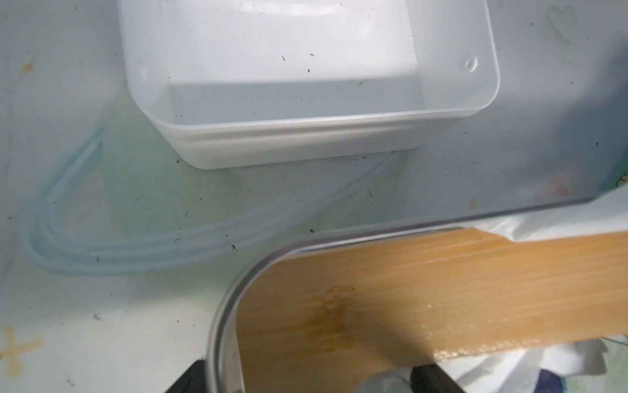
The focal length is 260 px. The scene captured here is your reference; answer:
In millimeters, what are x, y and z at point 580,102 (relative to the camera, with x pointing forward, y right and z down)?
(245, 243, -79)

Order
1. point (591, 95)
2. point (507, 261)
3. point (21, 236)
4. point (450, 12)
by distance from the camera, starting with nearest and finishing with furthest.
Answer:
point (507, 261) → point (21, 236) → point (450, 12) → point (591, 95)

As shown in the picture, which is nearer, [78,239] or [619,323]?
[619,323]

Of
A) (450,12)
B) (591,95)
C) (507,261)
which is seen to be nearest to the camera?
(507,261)

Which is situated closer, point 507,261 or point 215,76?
point 507,261

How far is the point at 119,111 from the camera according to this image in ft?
0.520

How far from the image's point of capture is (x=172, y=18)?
0.172 m

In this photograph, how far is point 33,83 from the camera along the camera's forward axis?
0.152m

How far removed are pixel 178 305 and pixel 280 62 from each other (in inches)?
6.24

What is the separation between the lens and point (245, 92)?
17.4 centimetres

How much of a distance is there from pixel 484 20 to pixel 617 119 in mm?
216

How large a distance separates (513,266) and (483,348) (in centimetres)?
2.7

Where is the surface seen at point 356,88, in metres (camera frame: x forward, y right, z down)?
(0.192, 0.030, -0.072)

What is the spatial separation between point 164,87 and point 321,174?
0.110 metres

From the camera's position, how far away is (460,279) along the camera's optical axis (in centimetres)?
8.3

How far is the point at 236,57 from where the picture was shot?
0.578 feet

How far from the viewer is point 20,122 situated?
0.147 m

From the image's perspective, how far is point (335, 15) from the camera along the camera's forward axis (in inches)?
7.73

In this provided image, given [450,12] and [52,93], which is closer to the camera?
[52,93]

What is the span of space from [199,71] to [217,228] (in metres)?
0.094

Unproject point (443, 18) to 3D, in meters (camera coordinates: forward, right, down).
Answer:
(0.180, 0.085, -0.109)

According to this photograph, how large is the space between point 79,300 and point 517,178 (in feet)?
1.029

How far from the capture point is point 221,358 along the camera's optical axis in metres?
0.072
